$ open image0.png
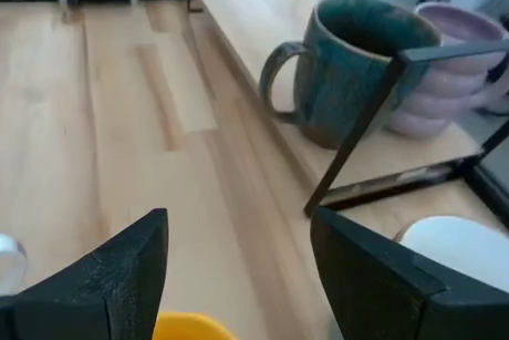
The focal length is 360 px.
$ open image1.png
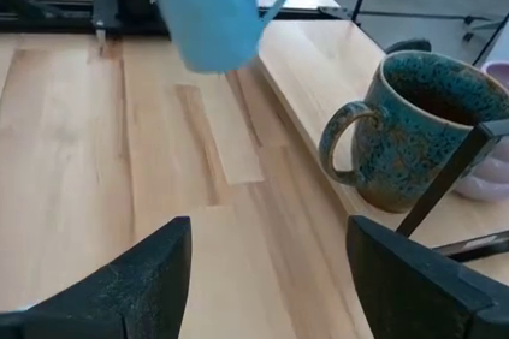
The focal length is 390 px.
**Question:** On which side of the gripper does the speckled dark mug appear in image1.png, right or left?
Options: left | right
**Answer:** right

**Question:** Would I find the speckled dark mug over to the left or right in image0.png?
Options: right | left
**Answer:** right

